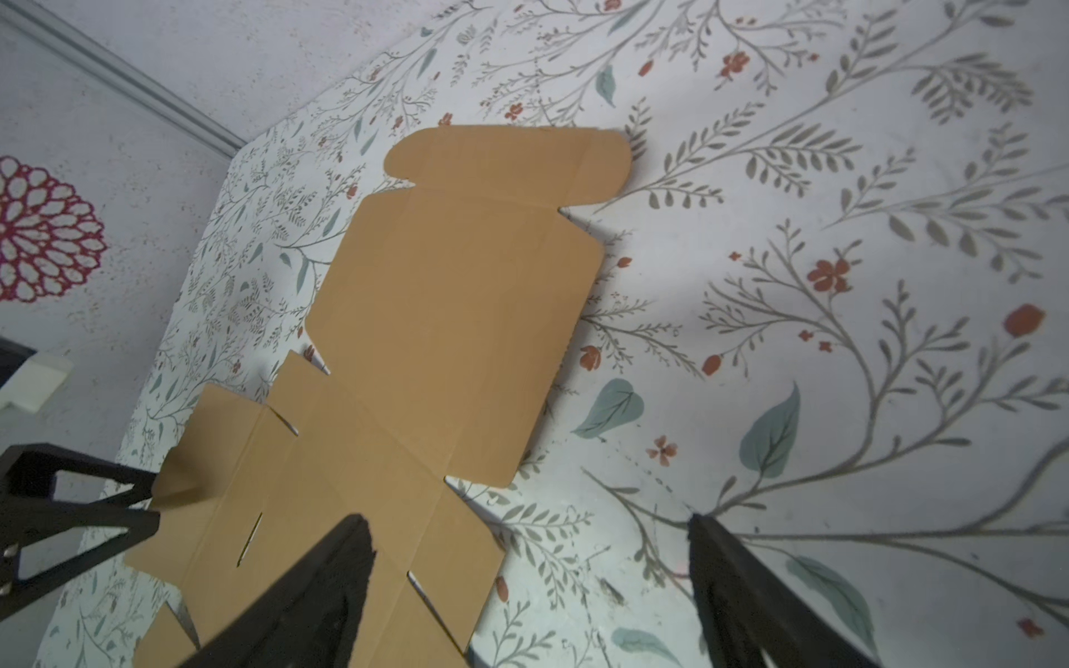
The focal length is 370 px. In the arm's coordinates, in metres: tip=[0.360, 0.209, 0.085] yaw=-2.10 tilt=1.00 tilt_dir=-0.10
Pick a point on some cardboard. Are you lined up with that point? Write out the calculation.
Cardboard: pixel (462, 274)
Spot straight below the gripper: (628, 526)
Offset right in the picture: about -0.096 m
Offset up in the picture: about 0.135 m
Picture right, in the arm's axes = (cos(yaw), sin(yaw)) = (cos(-2.10), sin(-2.10)) = (-0.505, -0.863)
Picture up, in the arm's axes = (-sin(yaw), cos(yaw)) = (0.863, -0.505)
Move = offset right * picture right + offset up * picture up = -0.096 * (-0.505, -0.863) + 0.135 * (0.863, -0.505) = (0.165, 0.015) m
Goal = tip + move = (0.360, 0.209) + (0.165, 0.015) = (0.525, 0.224) m
Distance to move = sqrt(0.165^2 + 0.015^2) = 0.166 m
Lined up (within 0.02 m)? 0.166 >= 0.02, so no
